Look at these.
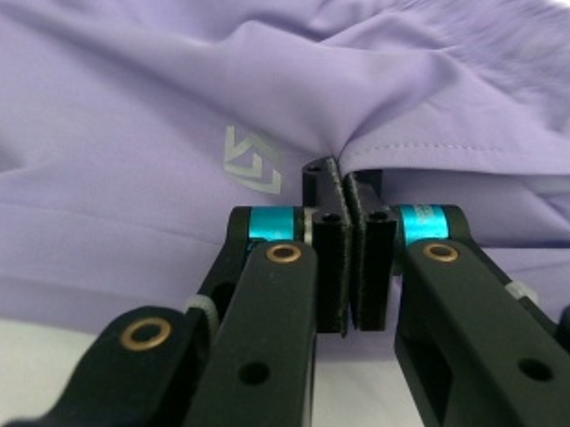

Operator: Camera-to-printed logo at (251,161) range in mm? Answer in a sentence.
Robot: The depth is 132 mm.
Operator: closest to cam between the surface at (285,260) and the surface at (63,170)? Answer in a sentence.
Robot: The surface at (285,260) is closer to the camera.
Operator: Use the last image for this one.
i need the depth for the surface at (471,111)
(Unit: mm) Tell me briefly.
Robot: Estimated at 136 mm.
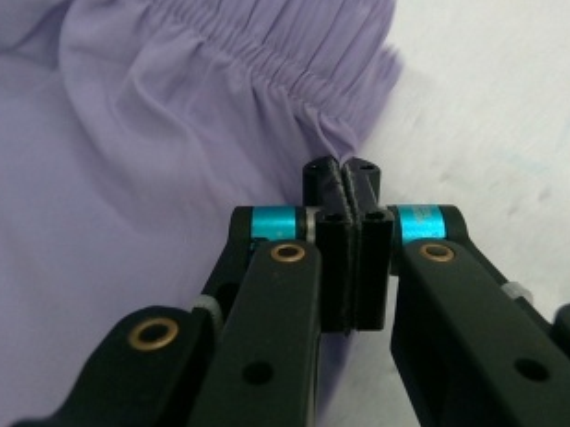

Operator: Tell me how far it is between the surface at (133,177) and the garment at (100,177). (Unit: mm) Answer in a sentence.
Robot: I'd say 13 mm.
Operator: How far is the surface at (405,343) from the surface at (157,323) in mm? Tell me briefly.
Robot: Roughly 45 mm in a straight line.
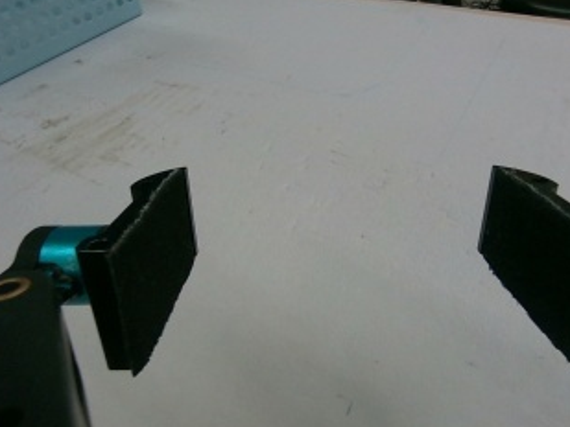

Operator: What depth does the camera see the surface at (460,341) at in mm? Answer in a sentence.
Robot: The surface at (460,341) sits about 166 mm away.
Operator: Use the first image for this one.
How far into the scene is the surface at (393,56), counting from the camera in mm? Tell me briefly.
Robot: Close to 141 mm.
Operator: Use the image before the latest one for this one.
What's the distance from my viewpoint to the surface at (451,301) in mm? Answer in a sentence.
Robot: The surface at (451,301) sits about 61 mm away.
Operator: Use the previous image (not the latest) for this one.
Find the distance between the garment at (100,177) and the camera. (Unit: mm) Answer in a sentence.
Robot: That's 122 mm.
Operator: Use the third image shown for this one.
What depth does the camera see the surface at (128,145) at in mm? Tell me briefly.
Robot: About 297 mm from the camera.
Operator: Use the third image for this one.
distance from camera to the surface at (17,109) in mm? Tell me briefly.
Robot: Estimated at 358 mm.
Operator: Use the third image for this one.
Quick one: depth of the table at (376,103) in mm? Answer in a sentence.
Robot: I'd estimate 298 mm.
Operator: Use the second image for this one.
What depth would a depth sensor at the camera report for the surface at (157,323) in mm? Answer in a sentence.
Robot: The surface at (157,323) sits about 62 mm away.
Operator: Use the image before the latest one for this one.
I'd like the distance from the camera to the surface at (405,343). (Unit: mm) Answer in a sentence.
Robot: I'd say 75 mm.
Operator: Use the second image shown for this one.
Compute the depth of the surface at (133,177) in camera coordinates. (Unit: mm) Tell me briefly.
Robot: About 117 mm.
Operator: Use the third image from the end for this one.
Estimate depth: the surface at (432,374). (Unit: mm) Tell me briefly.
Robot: About 74 mm from the camera.
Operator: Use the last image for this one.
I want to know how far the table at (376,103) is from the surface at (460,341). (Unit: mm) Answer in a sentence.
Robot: I get 191 mm.
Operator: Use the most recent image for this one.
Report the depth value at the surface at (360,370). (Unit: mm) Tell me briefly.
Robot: 163 mm.
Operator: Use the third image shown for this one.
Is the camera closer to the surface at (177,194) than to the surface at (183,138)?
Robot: Yes
